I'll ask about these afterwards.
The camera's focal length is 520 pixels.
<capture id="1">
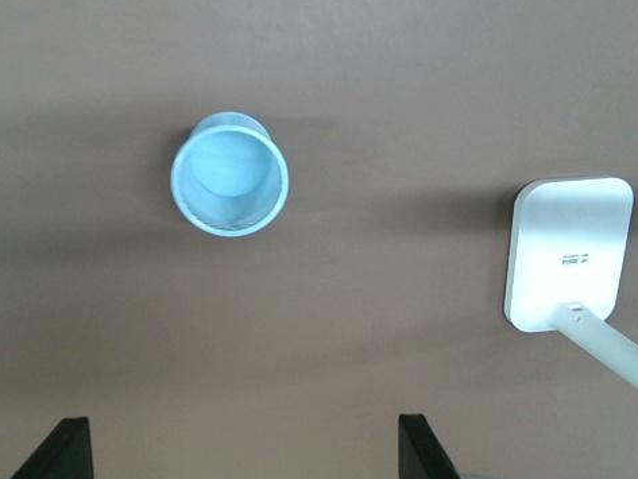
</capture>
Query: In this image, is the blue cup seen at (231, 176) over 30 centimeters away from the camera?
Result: Yes
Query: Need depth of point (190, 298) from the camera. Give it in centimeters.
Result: Point (190, 298) has a depth from the camera of 53.3 centimeters.
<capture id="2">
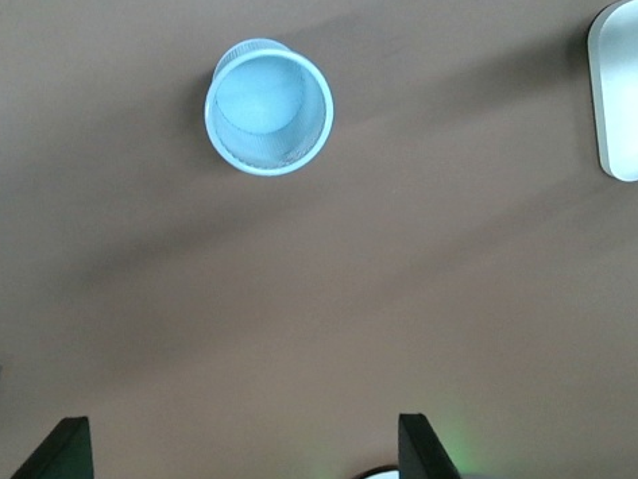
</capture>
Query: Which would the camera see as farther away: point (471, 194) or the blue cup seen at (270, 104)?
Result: Measured from the camera, the farther of point (471, 194) and the blue cup seen at (270, 104) is point (471, 194).
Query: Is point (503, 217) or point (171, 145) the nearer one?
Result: The nearer to the camera, of point (503, 217) and point (171, 145), is point (171, 145).
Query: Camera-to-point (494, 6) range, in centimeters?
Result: The distance between the camera and point (494, 6) comes out to 44.8 centimeters.
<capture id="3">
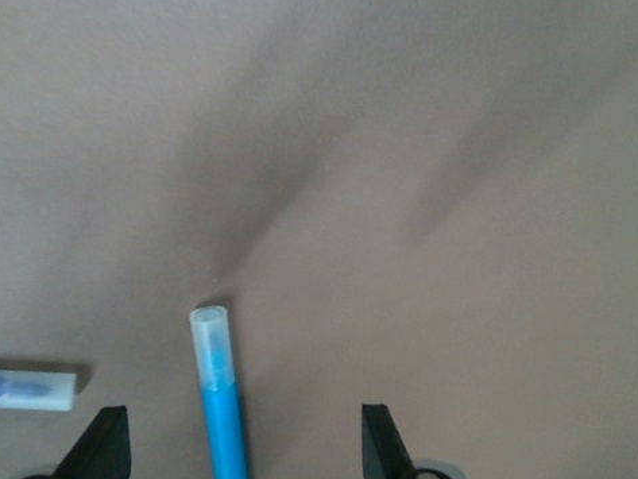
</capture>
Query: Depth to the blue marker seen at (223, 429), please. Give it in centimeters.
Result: The picture puts the blue marker seen at (223, 429) at a depth of 23.0 centimeters.
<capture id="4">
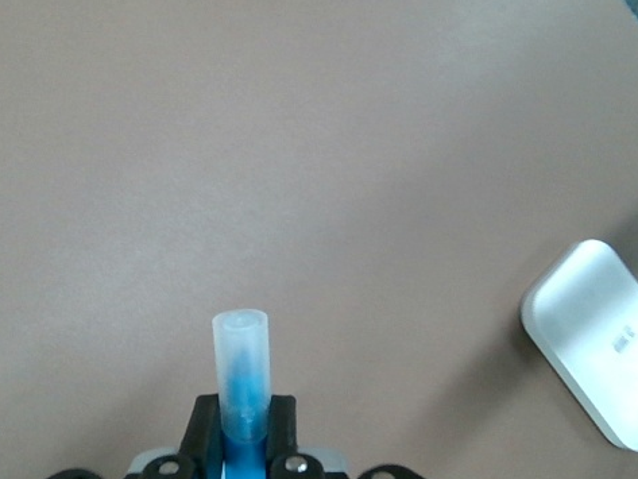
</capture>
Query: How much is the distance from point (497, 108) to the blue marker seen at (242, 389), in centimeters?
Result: The Euclidean distance from point (497, 108) to the blue marker seen at (242, 389) measures 43.4 centimeters.
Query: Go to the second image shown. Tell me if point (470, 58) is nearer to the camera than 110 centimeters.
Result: Yes
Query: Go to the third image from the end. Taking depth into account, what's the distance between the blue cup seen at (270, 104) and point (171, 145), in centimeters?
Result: distance from the blue cup seen at (270, 104) to point (171, 145) is roughly 9.4 centimeters
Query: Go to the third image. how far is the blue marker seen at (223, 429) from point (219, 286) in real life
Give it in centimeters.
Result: The vector from point (219, 286) to the blue marker seen at (223, 429) has a length of 6.6 centimeters.
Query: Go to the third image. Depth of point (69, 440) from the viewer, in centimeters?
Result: Looking through the camera, point (69, 440) is about 22.4 centimeters away.
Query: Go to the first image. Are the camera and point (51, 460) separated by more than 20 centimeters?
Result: No
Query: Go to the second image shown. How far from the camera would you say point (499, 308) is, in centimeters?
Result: The camera sees point (499, 308) at a depth of 58.9 centimeters.
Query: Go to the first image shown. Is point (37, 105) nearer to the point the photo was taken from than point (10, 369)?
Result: Yes
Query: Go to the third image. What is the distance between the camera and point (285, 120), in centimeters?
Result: Point (285, 120) appears at a camera distance of 19.8 centimeters.
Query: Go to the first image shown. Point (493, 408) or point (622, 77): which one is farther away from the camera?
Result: Of point (493, 408) and point (622, 77), the more remote from the camera is point (493, 408).
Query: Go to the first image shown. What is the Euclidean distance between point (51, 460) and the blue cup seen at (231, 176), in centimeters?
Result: The distance of point (51, 460) from the blue cup seen at (231, 176) is about 38.6 centimeters.
